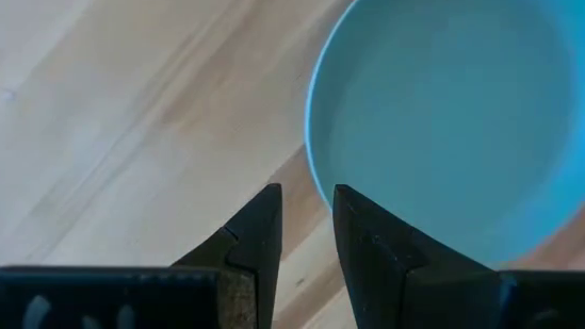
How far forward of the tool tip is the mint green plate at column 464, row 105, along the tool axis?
106 mm in the pointing direction.
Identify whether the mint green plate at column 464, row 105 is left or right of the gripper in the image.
Easy: right.
